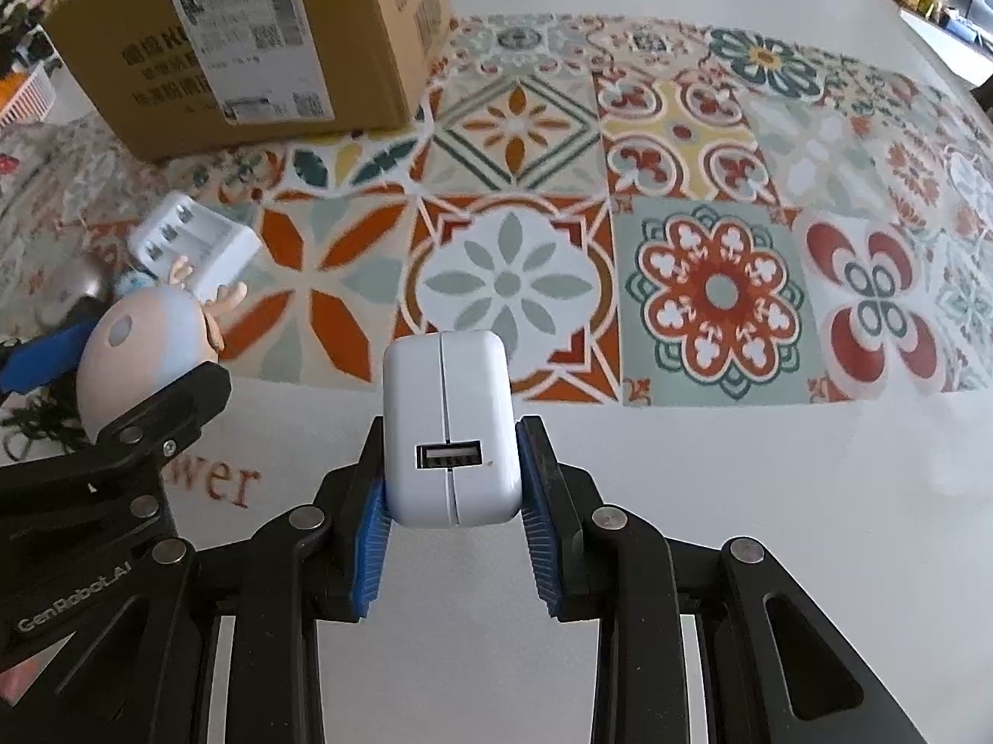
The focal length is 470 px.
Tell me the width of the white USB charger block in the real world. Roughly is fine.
3 cm
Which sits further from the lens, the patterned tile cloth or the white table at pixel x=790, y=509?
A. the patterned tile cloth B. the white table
A
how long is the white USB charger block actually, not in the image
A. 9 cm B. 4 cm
B
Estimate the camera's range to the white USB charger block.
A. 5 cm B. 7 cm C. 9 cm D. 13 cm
C
